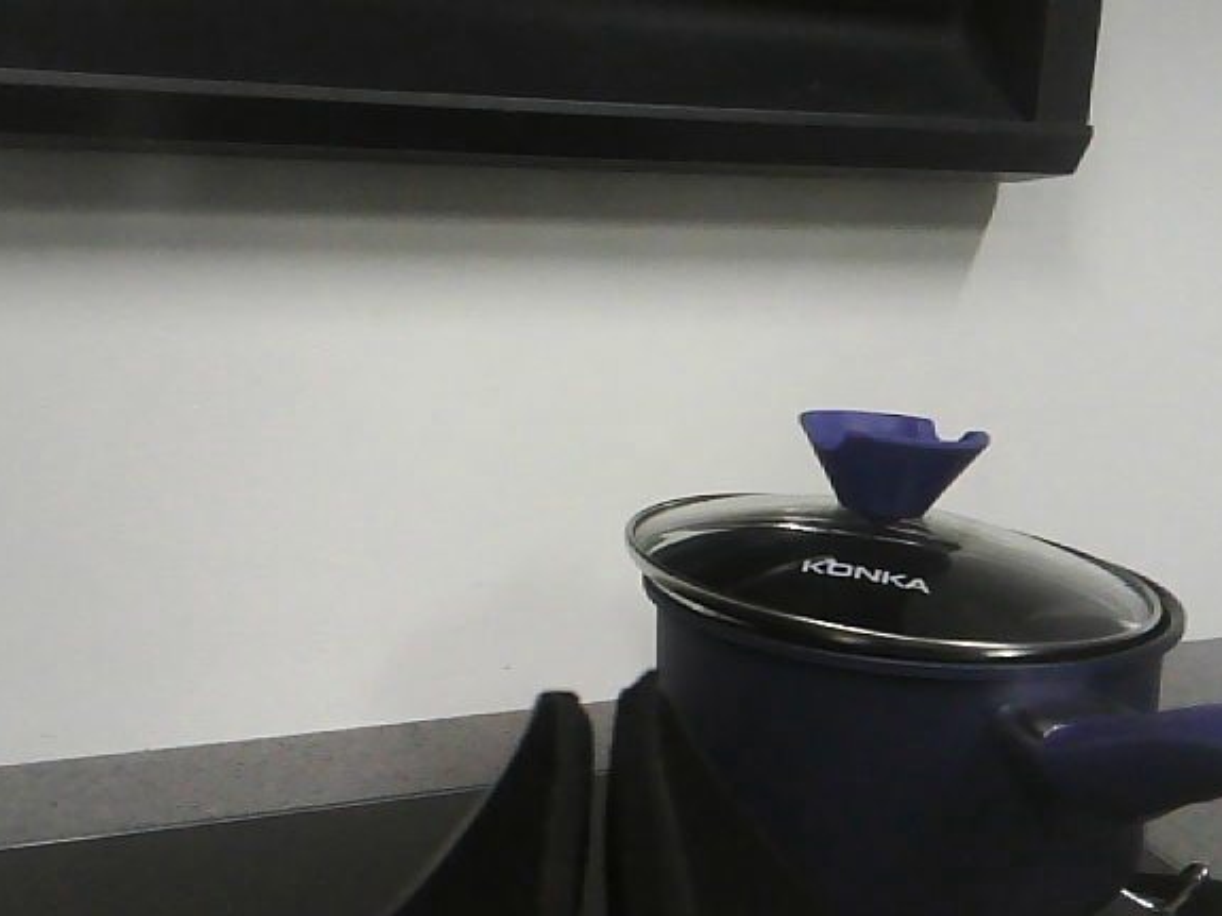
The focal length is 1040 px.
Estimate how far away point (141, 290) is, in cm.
51.8
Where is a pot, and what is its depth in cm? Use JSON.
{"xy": [914, 685], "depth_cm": 27.4}
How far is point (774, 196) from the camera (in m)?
0.60
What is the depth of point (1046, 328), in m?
0.66
